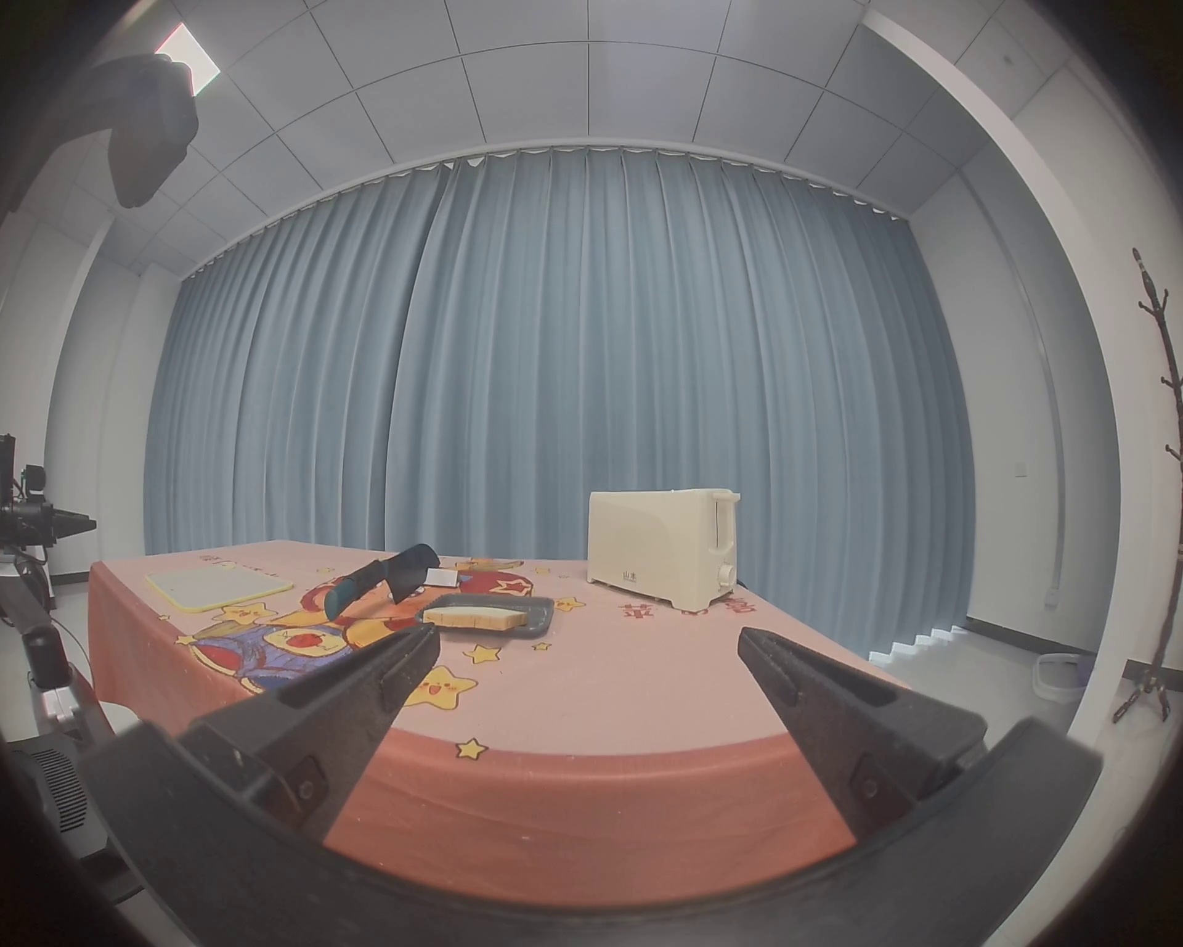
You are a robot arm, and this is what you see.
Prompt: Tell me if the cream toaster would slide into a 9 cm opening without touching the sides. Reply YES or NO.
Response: NO

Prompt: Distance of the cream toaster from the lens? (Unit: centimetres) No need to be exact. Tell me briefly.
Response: Seen from the camera, the cream toaster lies at a depth of 43 cm.

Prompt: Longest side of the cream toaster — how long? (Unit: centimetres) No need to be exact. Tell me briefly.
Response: The longest measurement of the cream toaster is around 23 cm.

